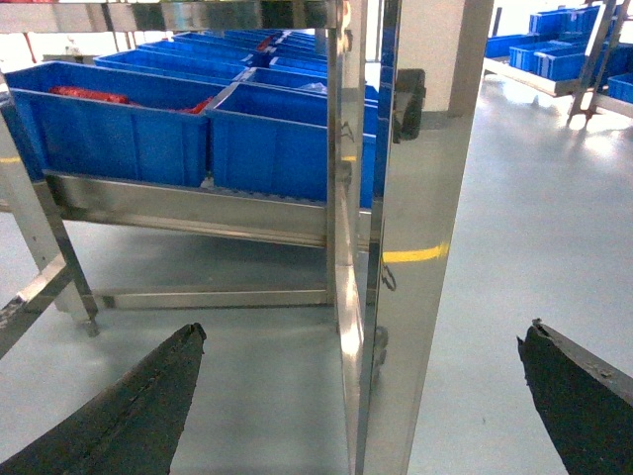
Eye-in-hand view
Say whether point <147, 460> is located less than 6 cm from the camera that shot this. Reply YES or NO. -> NO
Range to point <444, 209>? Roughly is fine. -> 20 cm
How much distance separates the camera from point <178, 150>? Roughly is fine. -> 84 cm
